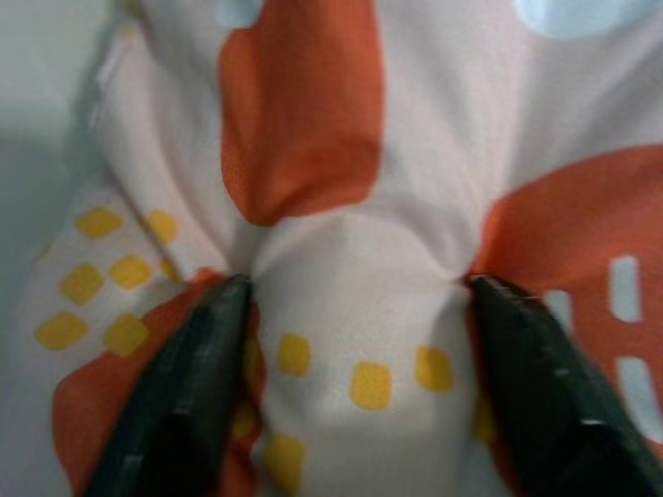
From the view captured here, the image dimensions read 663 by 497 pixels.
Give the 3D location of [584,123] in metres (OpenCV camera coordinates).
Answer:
(0.056, -0.029, 0.094)

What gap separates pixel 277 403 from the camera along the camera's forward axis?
0.270ft

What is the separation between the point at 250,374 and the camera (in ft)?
0.294

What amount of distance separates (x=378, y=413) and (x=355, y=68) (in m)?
0.068

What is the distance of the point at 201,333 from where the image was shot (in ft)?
0.255

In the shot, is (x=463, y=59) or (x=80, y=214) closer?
(x=463, y=59)

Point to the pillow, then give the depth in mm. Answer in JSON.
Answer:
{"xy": [342, 155], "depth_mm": 88}

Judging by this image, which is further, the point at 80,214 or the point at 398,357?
the point at 80,214

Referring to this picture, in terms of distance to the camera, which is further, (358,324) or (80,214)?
(80,214)

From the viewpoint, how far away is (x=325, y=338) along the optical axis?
0.268ft

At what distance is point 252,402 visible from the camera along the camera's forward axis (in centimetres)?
8.8

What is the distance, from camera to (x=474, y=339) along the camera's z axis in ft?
0.311

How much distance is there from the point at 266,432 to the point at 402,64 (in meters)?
0.079

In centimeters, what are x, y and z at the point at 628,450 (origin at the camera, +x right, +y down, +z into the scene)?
(4.3, 2.9, 6.1)

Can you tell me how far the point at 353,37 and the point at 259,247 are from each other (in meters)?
0.049

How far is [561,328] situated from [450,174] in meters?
0.037

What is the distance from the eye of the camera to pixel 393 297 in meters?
0.086

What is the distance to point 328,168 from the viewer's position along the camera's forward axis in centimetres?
9.0
